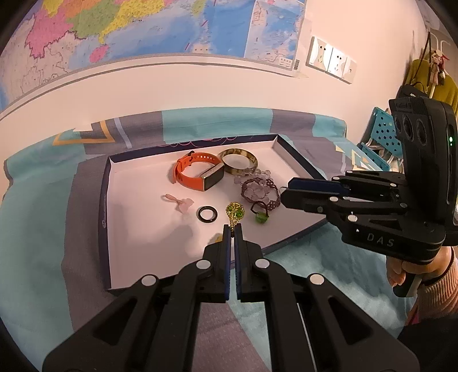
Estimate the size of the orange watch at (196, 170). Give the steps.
Actual size ~ 6.8 cm
Endpoints: (175, 164), (222, 177)
Size in pixels = sqrt((222 - 175)**2 + (177 - 164)**2) = 49 px
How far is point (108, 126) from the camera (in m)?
0.252
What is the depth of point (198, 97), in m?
0.316
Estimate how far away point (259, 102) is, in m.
0.377
